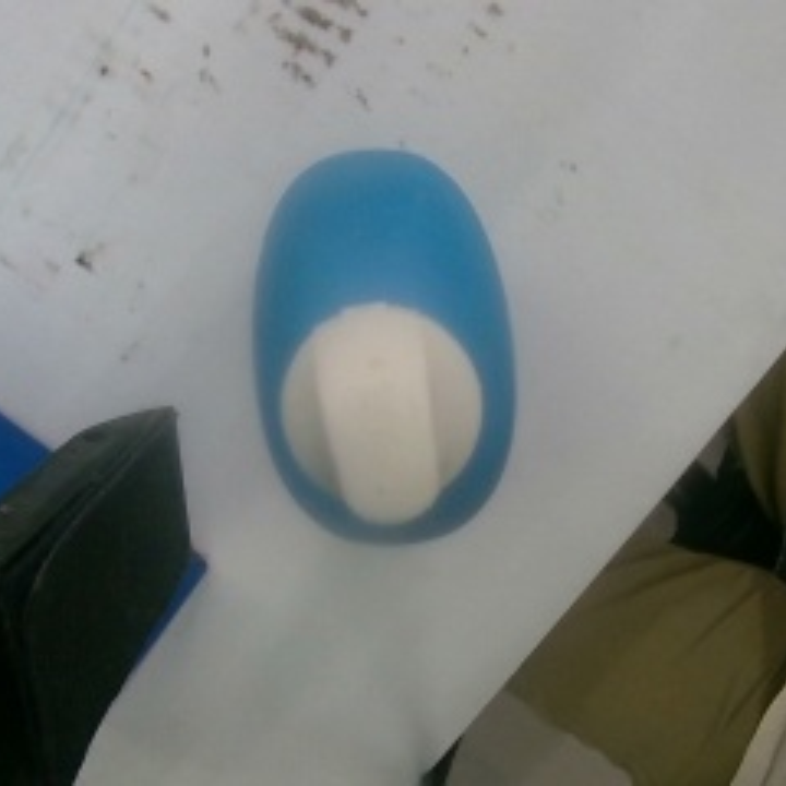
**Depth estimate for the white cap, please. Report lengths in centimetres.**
Somewhere near 10.8 cm.

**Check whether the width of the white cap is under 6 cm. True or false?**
true

